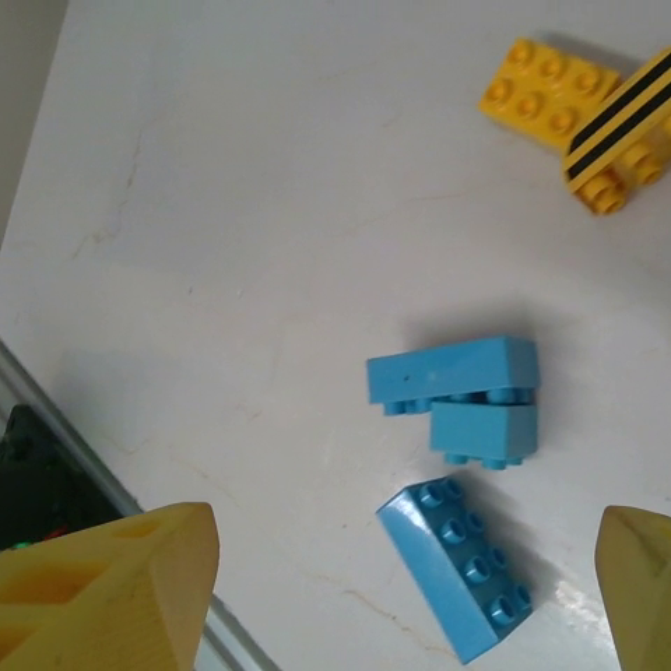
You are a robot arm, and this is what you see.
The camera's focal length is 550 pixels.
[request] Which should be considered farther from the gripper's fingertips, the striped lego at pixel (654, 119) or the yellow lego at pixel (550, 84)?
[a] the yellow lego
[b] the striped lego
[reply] [a] the yellow lego
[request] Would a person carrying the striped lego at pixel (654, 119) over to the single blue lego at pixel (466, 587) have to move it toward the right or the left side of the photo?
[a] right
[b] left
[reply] [b] left
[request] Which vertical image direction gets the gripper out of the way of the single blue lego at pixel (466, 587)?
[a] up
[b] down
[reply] [a] up
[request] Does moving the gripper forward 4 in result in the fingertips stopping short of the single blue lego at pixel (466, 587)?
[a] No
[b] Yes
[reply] [a] No
